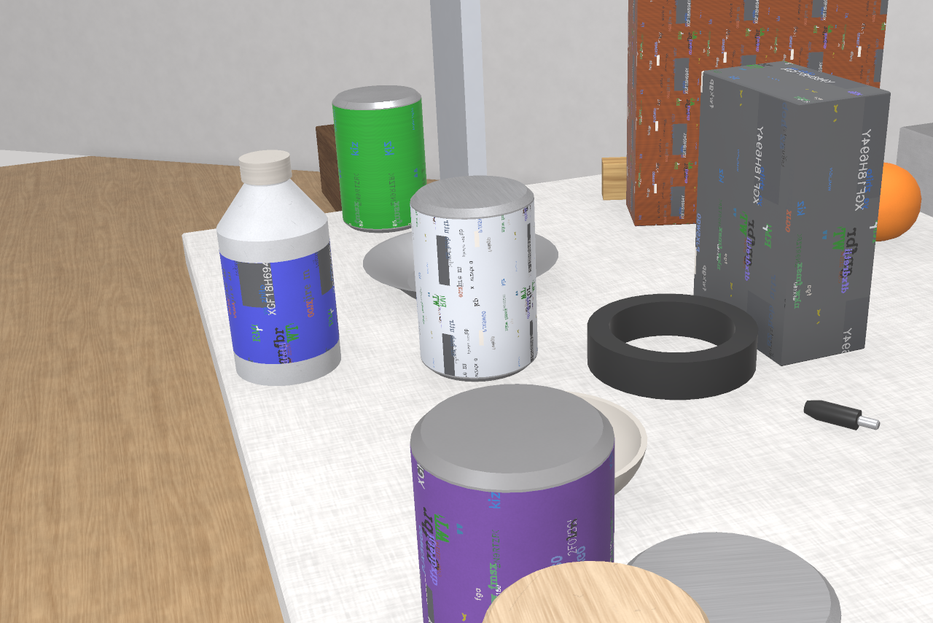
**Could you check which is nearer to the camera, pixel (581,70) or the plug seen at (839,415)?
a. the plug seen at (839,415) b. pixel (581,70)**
a. the plug seen at (839,415)

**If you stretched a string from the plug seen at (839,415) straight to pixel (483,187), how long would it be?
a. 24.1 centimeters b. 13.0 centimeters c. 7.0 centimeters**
a. 24.1 centimeters

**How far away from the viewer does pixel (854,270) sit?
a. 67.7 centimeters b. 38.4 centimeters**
a. 67.7 centimeters

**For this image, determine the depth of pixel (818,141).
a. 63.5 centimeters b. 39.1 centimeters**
a. 63.5 centimeters

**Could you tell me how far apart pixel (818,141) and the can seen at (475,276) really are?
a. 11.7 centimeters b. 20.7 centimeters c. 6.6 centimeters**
b. 20.7 centimeters

